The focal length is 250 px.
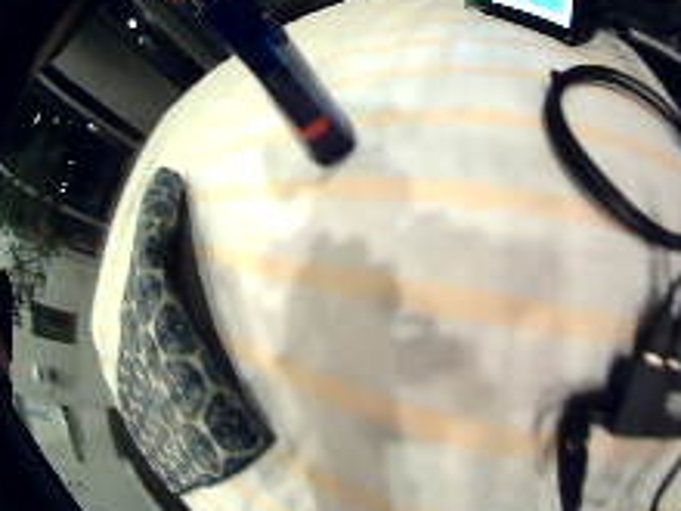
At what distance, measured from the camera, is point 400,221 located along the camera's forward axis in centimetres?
13.6

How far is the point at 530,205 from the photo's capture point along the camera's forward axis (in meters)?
0.10

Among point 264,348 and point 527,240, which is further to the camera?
point 264,348

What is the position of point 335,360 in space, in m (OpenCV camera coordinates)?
(-0.004, 0.056, 0.128)

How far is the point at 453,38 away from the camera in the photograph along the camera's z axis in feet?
0.56

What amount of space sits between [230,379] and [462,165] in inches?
8.13

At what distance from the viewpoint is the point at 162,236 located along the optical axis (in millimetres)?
203

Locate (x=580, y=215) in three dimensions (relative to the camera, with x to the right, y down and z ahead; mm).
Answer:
(122, -21, 89)

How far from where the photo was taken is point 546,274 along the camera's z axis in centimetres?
9.3

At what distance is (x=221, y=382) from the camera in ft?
0.46

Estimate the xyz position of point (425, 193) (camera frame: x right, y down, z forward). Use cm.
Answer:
(4.7, -3.5, 13.4)

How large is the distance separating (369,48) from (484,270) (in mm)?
266

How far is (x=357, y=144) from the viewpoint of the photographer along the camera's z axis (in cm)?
17.0

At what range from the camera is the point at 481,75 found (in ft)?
0.47

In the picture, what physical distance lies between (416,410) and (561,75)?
23.7cm

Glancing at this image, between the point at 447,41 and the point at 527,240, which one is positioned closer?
the point at 527,240

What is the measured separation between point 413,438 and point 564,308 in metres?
0.10

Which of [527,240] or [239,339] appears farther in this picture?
[239,339]

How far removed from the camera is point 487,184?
11.9 cm

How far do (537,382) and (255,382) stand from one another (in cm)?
15.9

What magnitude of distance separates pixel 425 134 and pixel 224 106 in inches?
13.16
